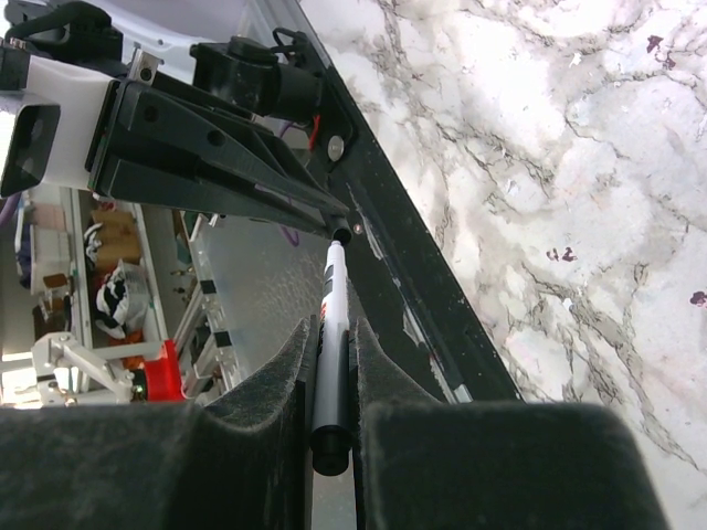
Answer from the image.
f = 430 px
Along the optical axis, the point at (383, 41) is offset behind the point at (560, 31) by 144 mm.
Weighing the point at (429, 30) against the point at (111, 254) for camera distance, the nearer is the point at (429, 30).
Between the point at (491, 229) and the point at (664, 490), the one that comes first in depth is the point at (664, 490).
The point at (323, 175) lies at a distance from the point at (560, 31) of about 302 mm.
